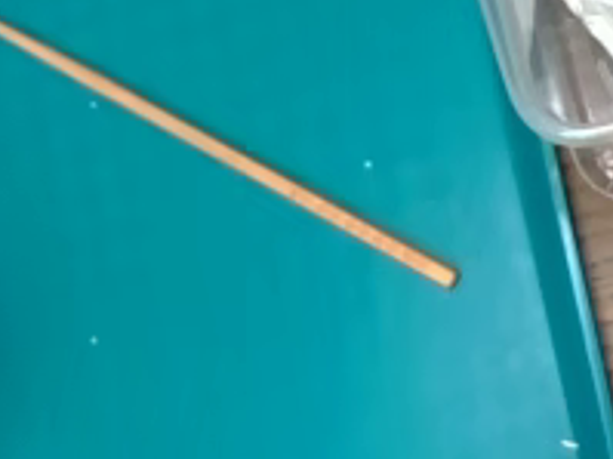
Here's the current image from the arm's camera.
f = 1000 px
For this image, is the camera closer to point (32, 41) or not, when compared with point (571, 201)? No.
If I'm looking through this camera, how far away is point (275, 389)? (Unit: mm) 387
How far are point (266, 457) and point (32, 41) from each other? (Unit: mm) 200
